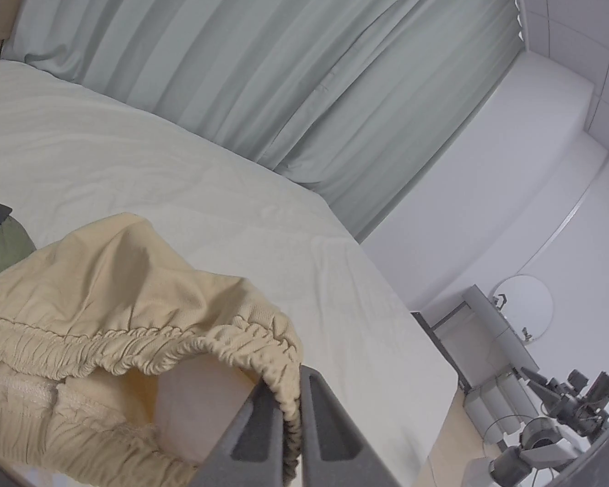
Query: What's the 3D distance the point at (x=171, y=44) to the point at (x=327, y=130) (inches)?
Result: 37.1 inches
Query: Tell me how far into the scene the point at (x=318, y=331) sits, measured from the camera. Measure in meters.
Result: 0.532 meters
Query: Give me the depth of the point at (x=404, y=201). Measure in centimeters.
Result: 213.9 centimeters
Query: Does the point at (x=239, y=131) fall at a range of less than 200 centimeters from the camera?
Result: Yes
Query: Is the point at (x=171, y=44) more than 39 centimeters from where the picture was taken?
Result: Yes
